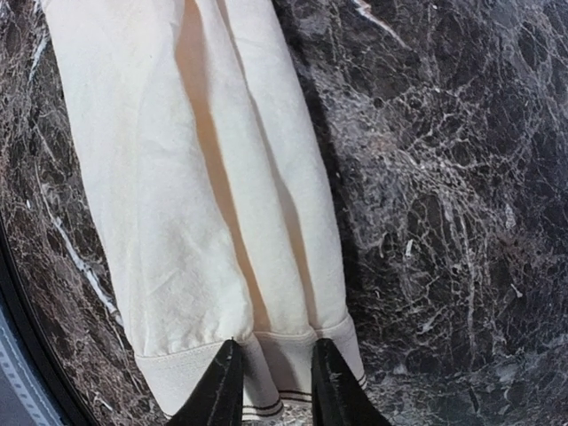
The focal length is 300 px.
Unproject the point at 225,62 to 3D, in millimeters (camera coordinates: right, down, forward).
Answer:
(-16, -47, 86)

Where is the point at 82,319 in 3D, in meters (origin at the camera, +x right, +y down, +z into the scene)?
(-0.106, 0.059, 0.137)

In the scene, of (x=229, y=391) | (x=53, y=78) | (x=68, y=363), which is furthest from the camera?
(x=68, y=363)

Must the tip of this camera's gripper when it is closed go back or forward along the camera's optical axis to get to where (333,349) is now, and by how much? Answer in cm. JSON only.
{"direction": "back", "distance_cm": 1.7}

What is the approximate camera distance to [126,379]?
136 mm

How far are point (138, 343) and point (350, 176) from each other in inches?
3.74

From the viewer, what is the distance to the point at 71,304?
5.41 inches

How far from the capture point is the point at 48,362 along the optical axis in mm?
156

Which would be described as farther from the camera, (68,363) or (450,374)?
(68,363)

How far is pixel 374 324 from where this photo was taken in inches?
4.01

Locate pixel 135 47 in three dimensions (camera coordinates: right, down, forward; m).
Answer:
(-0.050, -0.059, 0.090)

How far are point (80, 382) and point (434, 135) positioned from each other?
0.234 metres

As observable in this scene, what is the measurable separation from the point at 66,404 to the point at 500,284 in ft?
0.912

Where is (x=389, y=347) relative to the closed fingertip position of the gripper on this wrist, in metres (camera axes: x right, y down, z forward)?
(0.042, -0.001, 0.008)

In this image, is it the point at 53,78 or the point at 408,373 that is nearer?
the point at 408,373

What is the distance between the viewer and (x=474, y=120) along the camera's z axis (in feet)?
0.278

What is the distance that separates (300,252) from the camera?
0.089 m

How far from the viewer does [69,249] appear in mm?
131

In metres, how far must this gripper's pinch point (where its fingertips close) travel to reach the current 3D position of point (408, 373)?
0.054

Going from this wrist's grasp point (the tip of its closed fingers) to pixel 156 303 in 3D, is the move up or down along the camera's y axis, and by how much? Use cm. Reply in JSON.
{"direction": "up", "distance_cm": 2.2}

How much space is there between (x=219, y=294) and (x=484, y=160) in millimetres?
98

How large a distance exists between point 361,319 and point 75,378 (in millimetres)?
183

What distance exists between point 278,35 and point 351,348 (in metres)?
0.109

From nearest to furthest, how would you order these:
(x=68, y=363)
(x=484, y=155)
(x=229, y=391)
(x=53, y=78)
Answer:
(x=229, y=391)
(x=484, y=155)
(x=53, y=78)
(x=68, y=363)

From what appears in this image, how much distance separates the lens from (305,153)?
87 mm

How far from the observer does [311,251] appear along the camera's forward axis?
8.9 centimetres
